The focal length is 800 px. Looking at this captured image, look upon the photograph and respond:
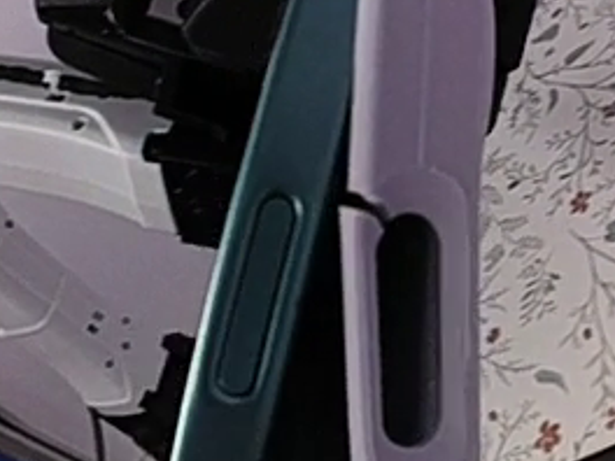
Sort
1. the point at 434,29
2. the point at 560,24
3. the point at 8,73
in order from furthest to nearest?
the point at 560,24 → the point at 8,73 → the point at 434,29

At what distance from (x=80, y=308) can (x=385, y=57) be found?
47.4cm

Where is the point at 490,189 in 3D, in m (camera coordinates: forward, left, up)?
(0.593, -0.139, 0.030)

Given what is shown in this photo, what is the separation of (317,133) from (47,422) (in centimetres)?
83.8

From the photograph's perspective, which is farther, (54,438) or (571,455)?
(54,438)

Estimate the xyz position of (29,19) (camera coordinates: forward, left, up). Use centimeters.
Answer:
(66.4, 25.2, 18.1)

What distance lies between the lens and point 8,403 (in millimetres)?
809

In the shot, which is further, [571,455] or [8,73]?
[571,455]

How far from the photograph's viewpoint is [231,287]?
0.239 feet

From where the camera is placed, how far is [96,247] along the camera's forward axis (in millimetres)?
774

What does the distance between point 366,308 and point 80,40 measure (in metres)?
0.235

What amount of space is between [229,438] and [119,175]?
0.260 metres

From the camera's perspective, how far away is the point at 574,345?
44.0 centimetres

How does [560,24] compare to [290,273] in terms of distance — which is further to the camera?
[560,24]

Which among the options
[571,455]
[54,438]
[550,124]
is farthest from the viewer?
[54,438]

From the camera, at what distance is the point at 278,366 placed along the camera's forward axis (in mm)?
73

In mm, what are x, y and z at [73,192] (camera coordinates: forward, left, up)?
(340, 103, 15)

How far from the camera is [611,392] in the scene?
398 millimetres

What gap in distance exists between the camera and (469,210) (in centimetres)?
6.4

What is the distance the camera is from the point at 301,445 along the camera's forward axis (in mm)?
83

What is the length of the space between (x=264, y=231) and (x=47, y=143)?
0.903ft

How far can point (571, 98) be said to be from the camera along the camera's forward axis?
566 millimetres

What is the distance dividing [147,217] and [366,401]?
278mm
